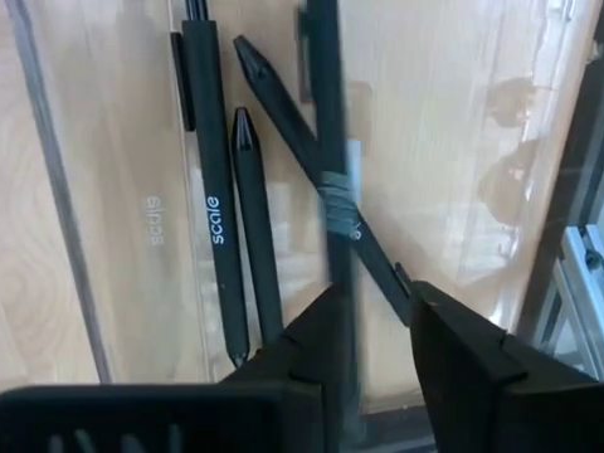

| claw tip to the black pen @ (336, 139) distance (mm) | 69 |
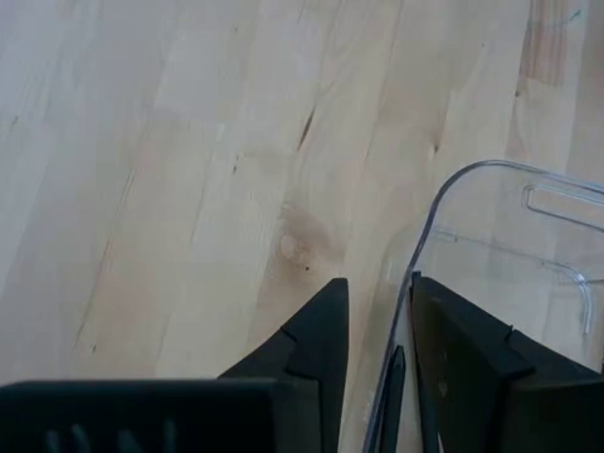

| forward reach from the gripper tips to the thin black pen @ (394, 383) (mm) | 106 |
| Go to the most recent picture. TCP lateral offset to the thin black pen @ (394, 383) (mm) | 22 to the right |
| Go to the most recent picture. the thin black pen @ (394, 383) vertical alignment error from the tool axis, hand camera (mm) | 118 down |
